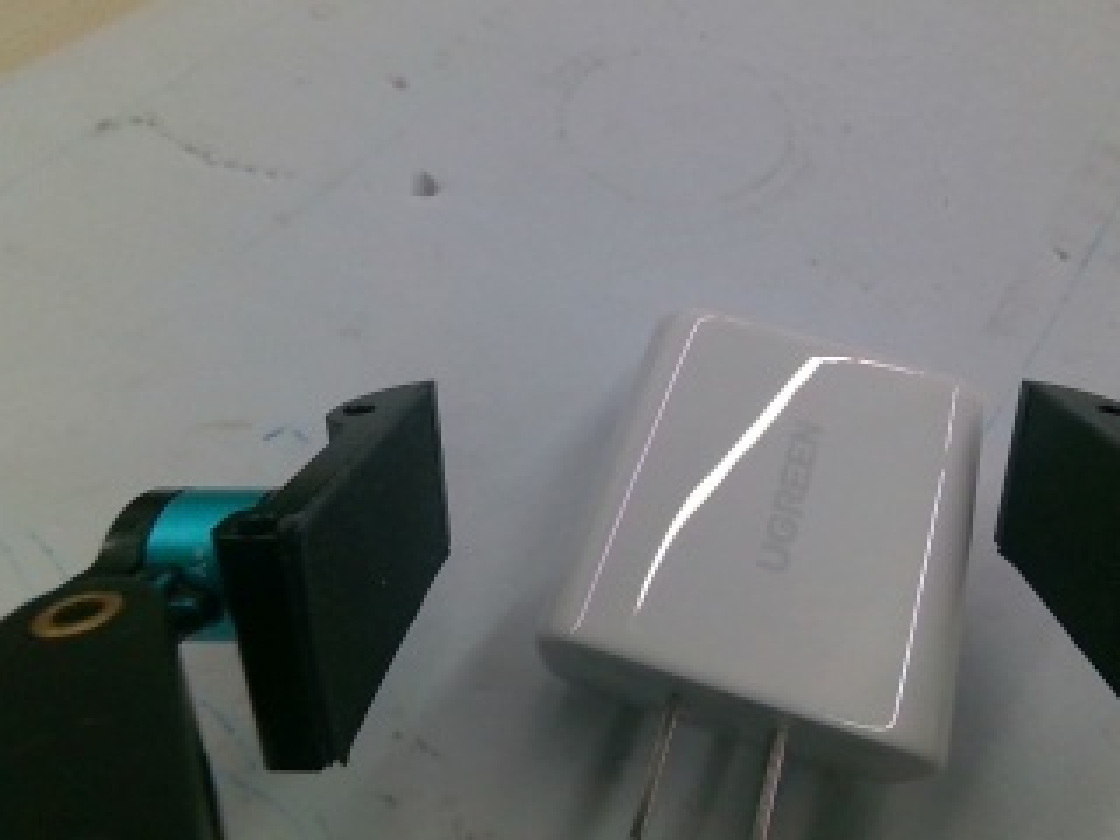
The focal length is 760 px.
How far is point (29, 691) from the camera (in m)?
0.051
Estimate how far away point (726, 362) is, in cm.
10.5
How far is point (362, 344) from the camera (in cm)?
13.0
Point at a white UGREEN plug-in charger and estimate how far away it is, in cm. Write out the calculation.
Pixel: (757, 607)
Edges: (576, 564), (959, 602)
Size in the image = √((959 − 576)² + (602 − 564)²) = 385 px
Real size ≈ 4.6 cm
Distance from the camera = focal length × real size / size in the image = 760 × 4.6 / 385 = 9.1 cm
